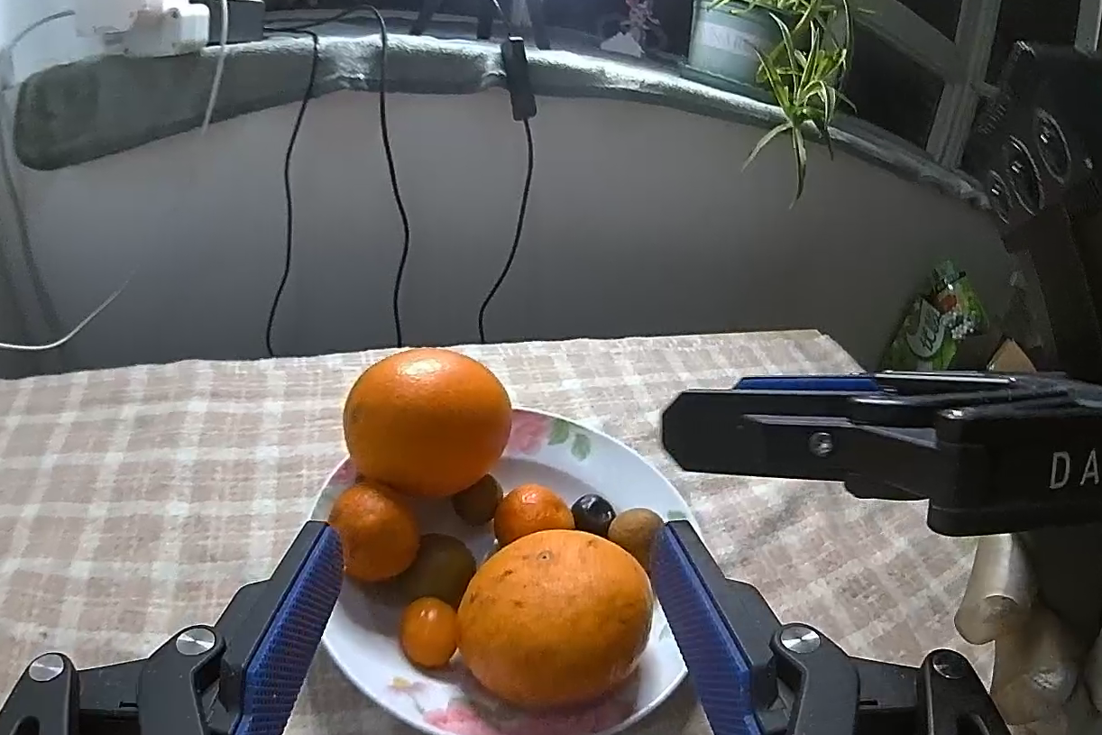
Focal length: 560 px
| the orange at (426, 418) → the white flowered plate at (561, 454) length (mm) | 100 |
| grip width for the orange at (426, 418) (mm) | 69 |
